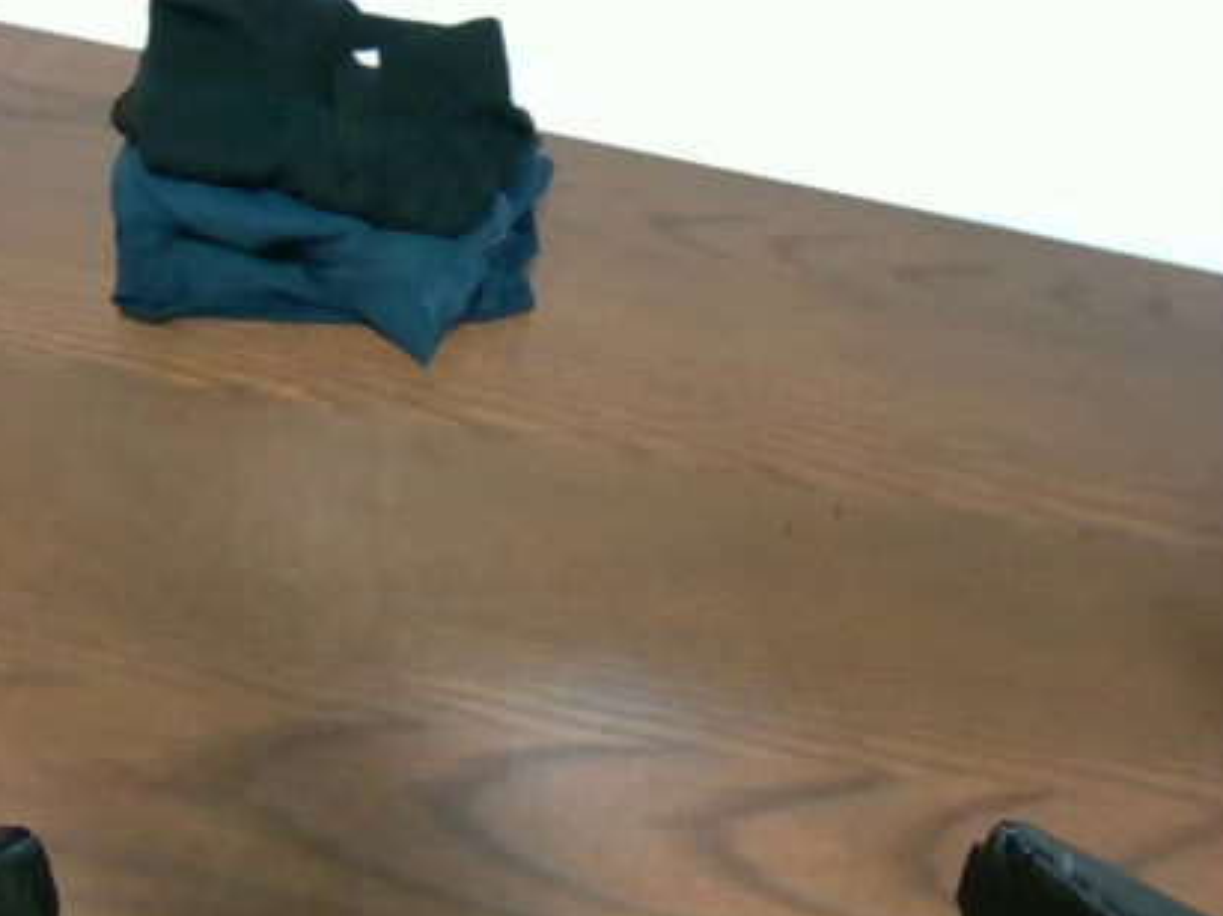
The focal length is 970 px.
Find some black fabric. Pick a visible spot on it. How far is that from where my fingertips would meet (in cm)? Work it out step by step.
Where the fingertips would meet: pixel (505, 875), depth ≈ 9.5 cm
Black fabric: pixel (397, 144), depth ≈ 53.3 cm
Ahead = object depth - fingertip depth = 53.3 - 9.5 = 43.8 cm
Right of the fingertips ≈ -6.5 cm
Down from the fingertips ≈ -24.9 cm
Distance = √(ahead² + right² + down²) = √(43.8² + (-6.5)² + (-24.9)²) = 50.8 cm
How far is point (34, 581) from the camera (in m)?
0.422
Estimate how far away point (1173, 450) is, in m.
0.655
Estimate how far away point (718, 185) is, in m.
0.754
